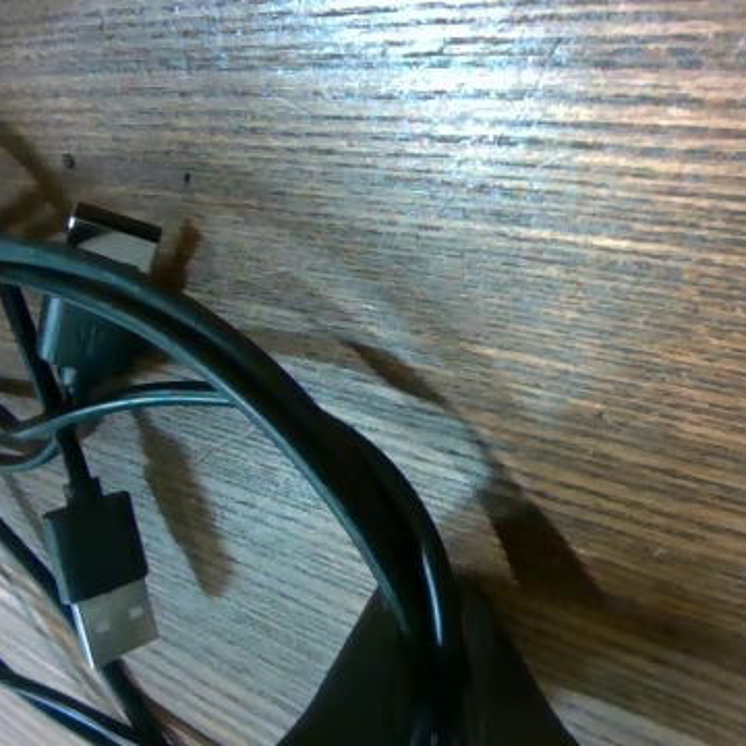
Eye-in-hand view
Q: Give the true size of the small plug near <92, 531> along its longest axis.
A. 6.8 cm
B. 1.5 cm
C. 3.2 cm
A: C
Q: Give the depth of the small plug near <92, 531> relative to the camera.
A. 4.5 cm
B. 7.3 cm
C. 11.8 cm
D. 2.8 cm
A: C
